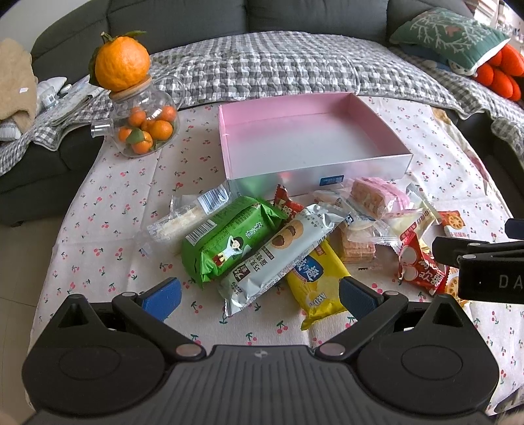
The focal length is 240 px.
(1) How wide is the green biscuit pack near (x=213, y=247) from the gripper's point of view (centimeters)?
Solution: 5.1 cm
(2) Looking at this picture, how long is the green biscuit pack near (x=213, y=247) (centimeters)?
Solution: 10.5 cm
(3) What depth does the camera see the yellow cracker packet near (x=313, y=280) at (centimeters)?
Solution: 21.0 cm
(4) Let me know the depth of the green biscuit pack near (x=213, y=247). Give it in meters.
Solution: 0.219 m
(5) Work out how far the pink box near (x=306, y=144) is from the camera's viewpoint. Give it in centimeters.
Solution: 36.4 cm
